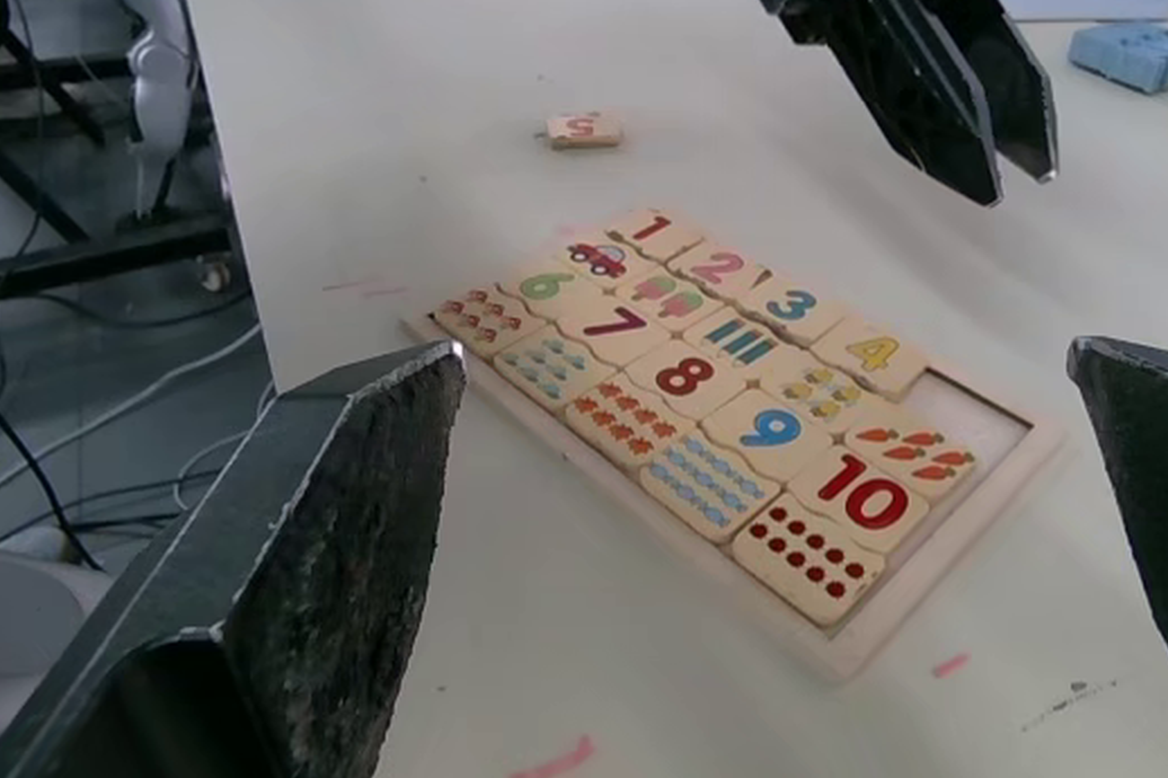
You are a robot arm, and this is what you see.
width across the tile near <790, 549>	36 mm
